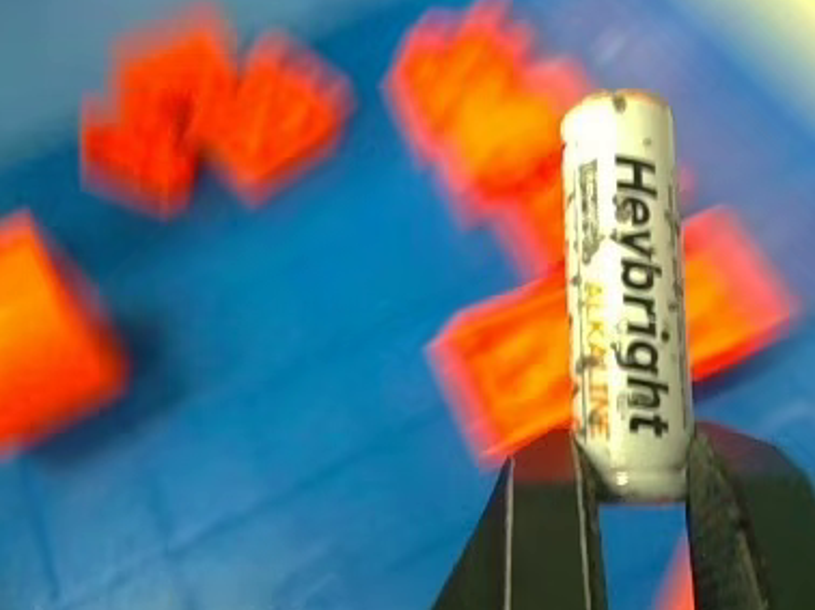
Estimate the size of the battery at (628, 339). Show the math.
Real span ≈ 5.0 cm
Edge pixels: (616, 91), (637, 500)
Apparent span = √((637 - 616)² + (500 - 91)²) = 410 px
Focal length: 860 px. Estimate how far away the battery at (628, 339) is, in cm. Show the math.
Distance from the camera = focal length · real span / apparent span = 860 · 5.0 / 410 = 10.5 cm
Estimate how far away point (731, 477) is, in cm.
7.9
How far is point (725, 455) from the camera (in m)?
0.08
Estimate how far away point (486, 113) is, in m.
0.23
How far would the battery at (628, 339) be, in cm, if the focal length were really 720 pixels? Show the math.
Distance from the camera = focal length · real span / apparent span = 720 · 5.0 / 410 = 8.8 cm
